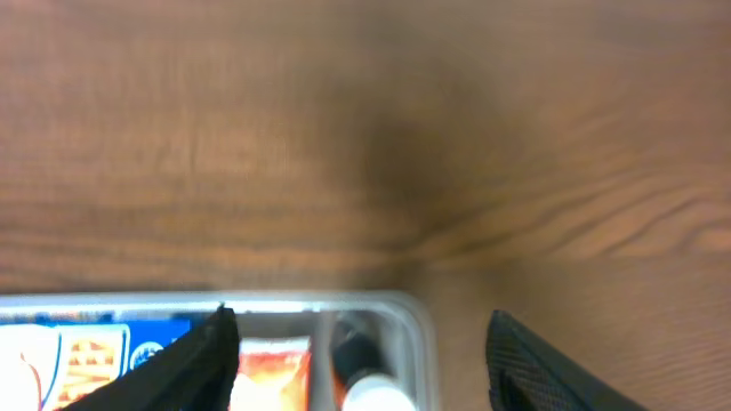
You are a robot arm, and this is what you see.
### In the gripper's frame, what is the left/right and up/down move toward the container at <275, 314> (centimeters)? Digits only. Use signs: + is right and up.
-6.1, -10.7

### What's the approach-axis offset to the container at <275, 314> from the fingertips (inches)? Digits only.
5.2

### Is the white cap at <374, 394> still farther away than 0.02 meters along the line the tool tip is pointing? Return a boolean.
True

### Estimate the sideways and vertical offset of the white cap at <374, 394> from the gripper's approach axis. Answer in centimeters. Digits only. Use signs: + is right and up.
0.5, -6.1

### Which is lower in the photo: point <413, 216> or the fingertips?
The fingertips

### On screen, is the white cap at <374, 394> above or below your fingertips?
Below

